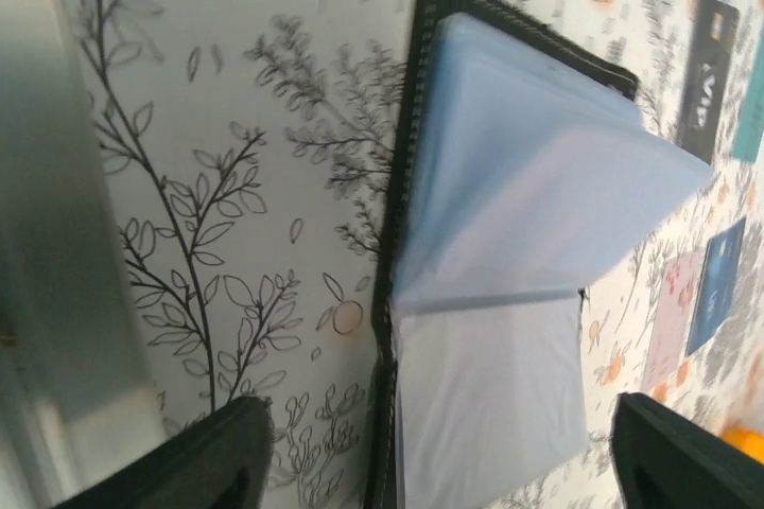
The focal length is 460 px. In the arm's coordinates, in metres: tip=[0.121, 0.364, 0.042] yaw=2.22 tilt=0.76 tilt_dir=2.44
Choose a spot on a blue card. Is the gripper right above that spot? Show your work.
Blue card: pixel (723, 251)
Where the gripper would land: (352, 358)
Offset right in the picture: about 0.284 m
Offset up in the picture: about -0.028 m (measured parallel to the ground, though from here the point appears above the landing spot)
Picture right, in the arm's axes = (cos(yaw), sin(yaw)) = (cos(2.22), sin(2.22)) = (-0.605, 0.797)
Picture up, in the arm's axes = (-sin(yaw), cos(yaw)) = (-0.797, -0.605)
Move = offset right * picture right + offset up * picture up = 0.284 * (-0.605, 0.797) + (-0.028) * (-0.797, -0.605) = (-0.150, 0.243) m
New position = tip + move = (0.121, 0.364) + (-0.150, 0.243) = (-0.029, 0.607) m
Length of the move = sqrt((-0.150)^2 + 0.243^2) = 0.286 m
Lined up (within 0.02 m)? 0.286 >= 0.02, so no
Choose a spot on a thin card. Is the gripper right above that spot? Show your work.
Thin card: pixel (682, 270)
Where the gripper would land: (352, 358)
Offset right in the picture: about 0.221 m
Offset up in the picture: about -0.027 m (measured parallel to the ground, though from here the point appears above the landing spot)
Picture right, in the arm's axes = (cos(yaw), sin(yaw)) = (cos(2.22), sin(2.22)) = (-0.605, 0.797)
Picture up, in the arm's axes = (-sin(yaw), cos(yaw)) = (-0.797, -0.605)
Move = offset right * picture right + offset up * picture up = 0.221 * (-0.605, 0.797) + (-0.027) * (-0.797, -0.605) = (-0.112, 0.192) m
New position = tip + move = (0.121, 0.364) + (-0.112, 0.192) = (0.009, 0.556) m
Length of the move = sqrt((-0.112)^2 + 0.192^2) = 0.222 m
Lined up (within 0.02 m)? 0.222 >= 0.02, so no
